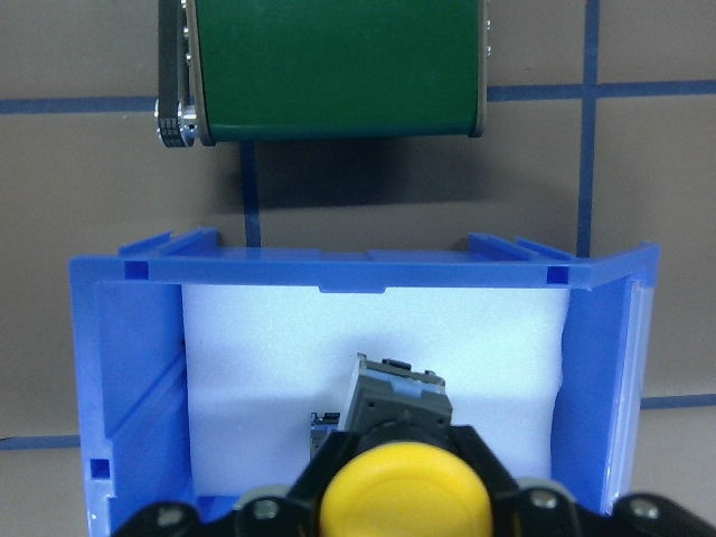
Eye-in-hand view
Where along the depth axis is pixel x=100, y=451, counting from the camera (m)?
It's 0.249 m away.
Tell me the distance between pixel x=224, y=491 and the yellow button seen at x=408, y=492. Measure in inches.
About 11.6 in, straight-line.
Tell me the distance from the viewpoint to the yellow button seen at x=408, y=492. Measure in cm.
11.4 cm from the camera.
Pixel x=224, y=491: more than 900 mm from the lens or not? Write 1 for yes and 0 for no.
0
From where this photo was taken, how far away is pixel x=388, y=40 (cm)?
Its depth is about 27.7 cm.
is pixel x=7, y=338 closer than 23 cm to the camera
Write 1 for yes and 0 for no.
0
